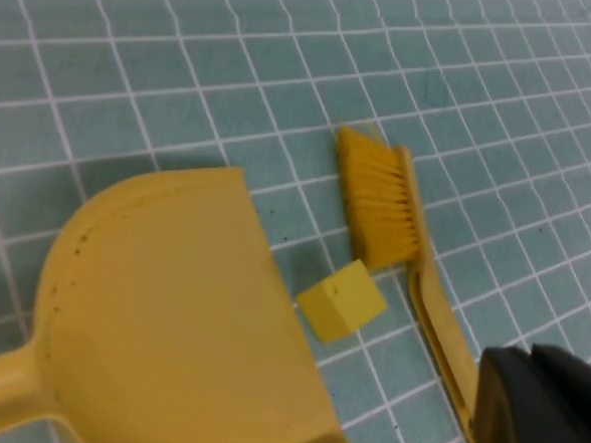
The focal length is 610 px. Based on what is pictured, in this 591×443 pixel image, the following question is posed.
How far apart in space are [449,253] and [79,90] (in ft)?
0.935

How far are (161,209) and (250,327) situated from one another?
0.291ft

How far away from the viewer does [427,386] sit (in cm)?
40.7

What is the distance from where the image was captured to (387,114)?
0.491 metres

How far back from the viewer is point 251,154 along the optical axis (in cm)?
41.3

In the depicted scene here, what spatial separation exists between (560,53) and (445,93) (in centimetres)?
19.7

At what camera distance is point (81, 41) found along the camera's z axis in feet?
1.257

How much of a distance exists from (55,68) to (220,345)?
19.2 cm

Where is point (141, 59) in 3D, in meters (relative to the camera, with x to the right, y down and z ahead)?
(-0.100, -0.105, 0.399)

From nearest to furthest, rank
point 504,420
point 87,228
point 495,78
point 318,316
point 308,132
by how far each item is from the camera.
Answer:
point 504,420 < point 87,228 < point 318,316 < point 308,132 < point 495,78

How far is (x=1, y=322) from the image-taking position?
299 mm

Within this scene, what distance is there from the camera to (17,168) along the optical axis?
1.092 ft

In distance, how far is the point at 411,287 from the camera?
0.429 m

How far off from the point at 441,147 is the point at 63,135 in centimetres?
29.8

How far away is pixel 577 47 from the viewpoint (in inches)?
26.40

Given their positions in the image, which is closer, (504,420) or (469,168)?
(504,420)

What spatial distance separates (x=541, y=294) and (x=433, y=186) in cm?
12.6

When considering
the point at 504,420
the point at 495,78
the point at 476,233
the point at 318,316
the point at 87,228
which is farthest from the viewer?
the point at 495,78

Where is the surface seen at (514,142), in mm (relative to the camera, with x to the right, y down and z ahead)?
(197, -72, 555)

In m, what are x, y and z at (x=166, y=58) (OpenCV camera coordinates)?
(-0.086, -0.109, 0.409)

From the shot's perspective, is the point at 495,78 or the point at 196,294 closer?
the point at 196,294

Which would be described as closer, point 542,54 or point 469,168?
point 469,168

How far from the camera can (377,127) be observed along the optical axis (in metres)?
0.481
